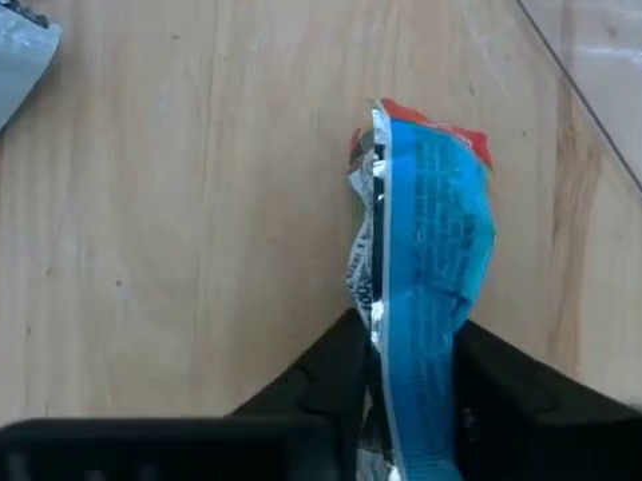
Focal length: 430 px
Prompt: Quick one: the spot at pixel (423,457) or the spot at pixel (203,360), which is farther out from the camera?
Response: The spot at pixel (203,360).

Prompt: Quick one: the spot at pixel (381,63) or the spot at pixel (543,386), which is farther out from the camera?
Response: The spot at pixel (381,63).

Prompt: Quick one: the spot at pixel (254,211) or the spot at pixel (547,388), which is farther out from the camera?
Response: The spot at pixel (254,211).

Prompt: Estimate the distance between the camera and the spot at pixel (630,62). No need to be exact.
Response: Roughly 12 cm.

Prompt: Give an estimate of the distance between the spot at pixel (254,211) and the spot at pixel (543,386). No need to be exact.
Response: Roughly 8 cm.

